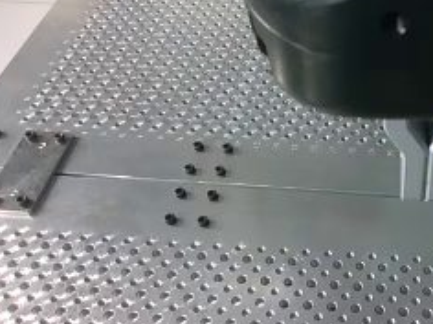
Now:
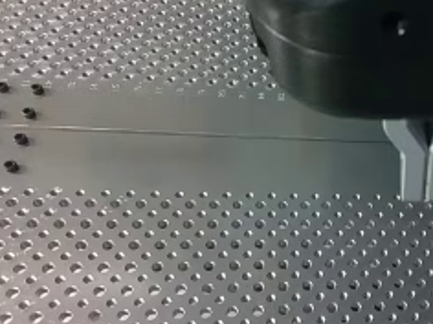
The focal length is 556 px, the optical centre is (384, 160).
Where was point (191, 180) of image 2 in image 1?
[361, 241]
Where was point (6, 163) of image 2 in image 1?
[199, 218]
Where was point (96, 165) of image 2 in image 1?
[275, 222]
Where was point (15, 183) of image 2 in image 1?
[206, 238]
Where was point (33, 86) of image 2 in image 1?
[224, 146]
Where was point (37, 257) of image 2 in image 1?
[222, 311]
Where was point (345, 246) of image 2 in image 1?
out of view
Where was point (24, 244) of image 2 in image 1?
[211, 297]
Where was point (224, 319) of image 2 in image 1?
out of view
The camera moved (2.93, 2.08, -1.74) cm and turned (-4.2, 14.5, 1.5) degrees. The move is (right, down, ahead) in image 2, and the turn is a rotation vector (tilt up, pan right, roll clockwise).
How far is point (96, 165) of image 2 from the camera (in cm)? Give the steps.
Same point in image 1: (275, 222)
Lens distortion: small
With the camera's turn undone = (275, 222) rotated by (4.2, -14.5, -1.5) degrees = (120, 189)
Shift in x = 120 - 96 = 24 px
Pixels from centre = 120 - 384 = -264 px
Depth = (focal length × move right - pixels from centre × move ahead) / shift = (556 × 2.93 - (-264) × (-1.74)) / 24 = (1629.08 - 459.36) / 24 = 1169.72 / 24 = 48.7 cm
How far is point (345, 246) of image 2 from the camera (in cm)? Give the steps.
Same point in image 1: out of view, so can't triangulate
Depth by eye ≈ 49.9 cm
